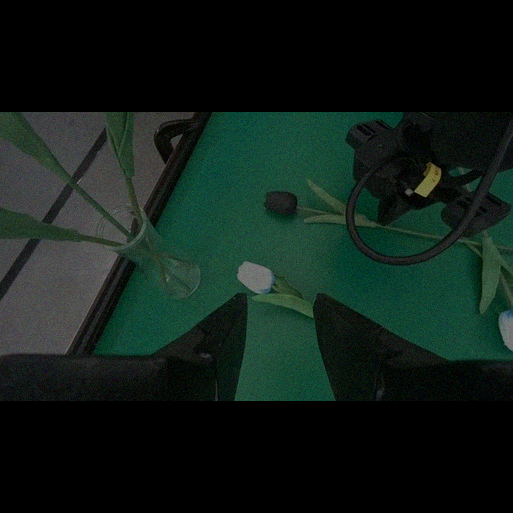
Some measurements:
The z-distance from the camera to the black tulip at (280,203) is 14.8 inches.
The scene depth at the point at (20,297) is 57.8 inches.
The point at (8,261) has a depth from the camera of 62.1 inches.
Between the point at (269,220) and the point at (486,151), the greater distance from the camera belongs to the point at (269,220).
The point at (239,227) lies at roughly 15.5 inches from the camera.
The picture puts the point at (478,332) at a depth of 11.9 inches.
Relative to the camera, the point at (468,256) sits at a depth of 13.4 inches.
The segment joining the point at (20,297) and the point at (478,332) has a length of 78.7 inches.
